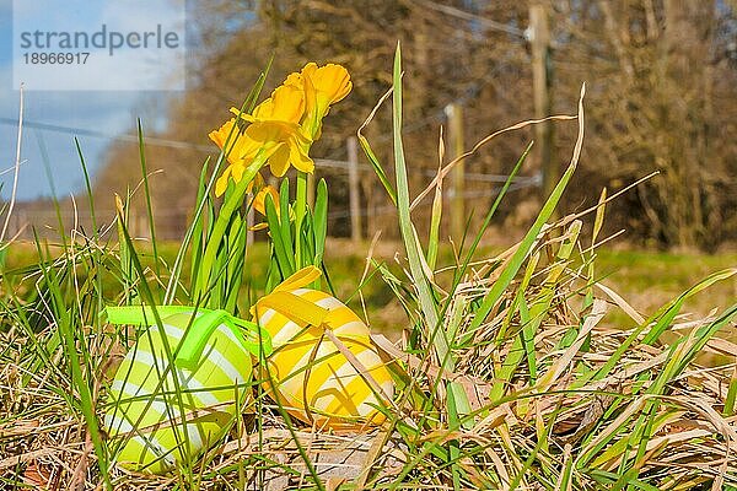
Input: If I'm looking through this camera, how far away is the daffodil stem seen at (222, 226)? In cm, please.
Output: 49.1 cm
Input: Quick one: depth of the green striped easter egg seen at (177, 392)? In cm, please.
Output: 42.1 cm
